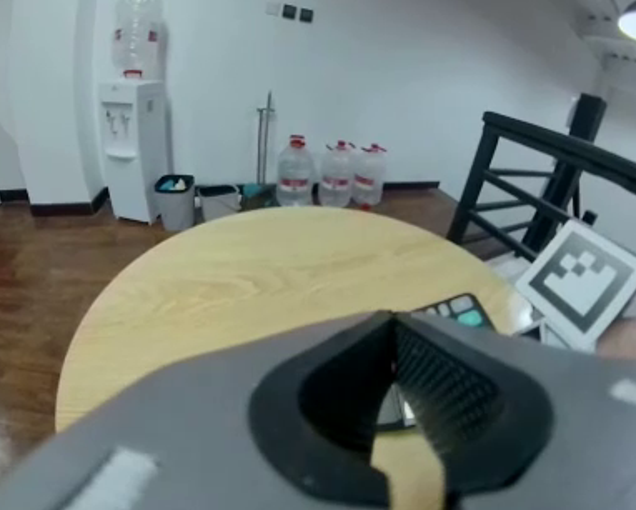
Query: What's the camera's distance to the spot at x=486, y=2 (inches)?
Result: The camera is 44.3 in from the spot at x=486, y=2.
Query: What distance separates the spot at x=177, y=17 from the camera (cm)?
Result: 102.5 cm from the camera.
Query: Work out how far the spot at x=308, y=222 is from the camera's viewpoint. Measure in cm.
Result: That's 46.0 cm.
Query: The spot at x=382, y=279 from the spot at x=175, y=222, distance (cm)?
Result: It comes to 147.9 cm.
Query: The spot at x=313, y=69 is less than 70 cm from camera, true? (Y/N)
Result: N.
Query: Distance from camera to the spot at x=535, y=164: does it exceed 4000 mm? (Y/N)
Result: N.
